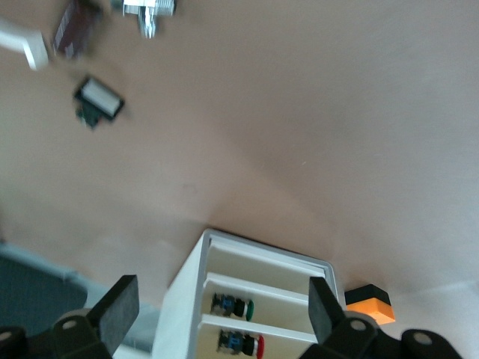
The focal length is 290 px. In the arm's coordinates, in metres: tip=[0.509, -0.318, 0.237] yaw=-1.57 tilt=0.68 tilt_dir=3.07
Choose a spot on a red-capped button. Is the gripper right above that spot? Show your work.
Red-capped button: pixel (241, 343)
Spot straight below the gripper: (242, 91)
Offset right in the picture ≈ 0.001 m
Offset up in the picture ≈ -0.373 m
Picture right, in the arm's axes = (cos(yaw), sin(yaw)) = (cos(-1.57), sin(-1.57)) = (0.001, -1.000)
Picture up, in the arm's axes = (-sin(yaw), cos(yaw)) = (1.000, 0.001)
Move = offset right · picture right + offset up · picture up = 0.001 · (0.001, -1.000) + (-0.373) · (1.000, 0.001) = (-0.373, -0.001) m
New position = tip + move = (0.509, -0.318) + (-0.373, -0.001) = (0.136, -0.319) m
Distance to move = √((-0.373)² + (-0.001)²) = 0.373 m
Lined up (within 0.02 m)? 0.373 ≥ 0.02, so no
